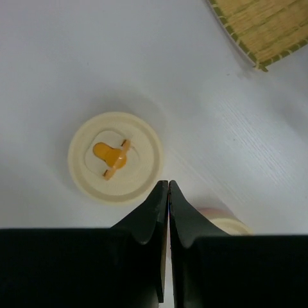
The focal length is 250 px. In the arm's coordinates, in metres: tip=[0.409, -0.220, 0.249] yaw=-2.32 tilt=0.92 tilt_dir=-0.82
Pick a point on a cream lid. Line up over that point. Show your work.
Cream lid: pixel (117, 157)
Spot straight below the gripper: (155, 175)
Gap right in the picture ≈ -0.047 m
Gap up in the picture ≈ 0.022 m
Picture right, in the arm's axes = (cos(yaw), sin(yaw)) = (cos(-2.32), sin(-2.32)) = (-0.681, -0.732)
Picture up, in the arm's axes = (-sin(yaw), cos(yaw)) = (0.732, -0.681)
Move = gap right × picture right + gap up × picture up = -0.047 × (-0.681, -0.732) + 0.022 × (0.732, -0.681) = (0.048, 0.019) m
Target = tip + move = (0.409, -0.220) + (0.048, 0.019) = (0.457, -0.201) m
Length of the move = √(0.048² + 0.019²) = 0.052 m
Lined up before the move (within 0.02 m)? 0.052 ≥ 0.02, so no
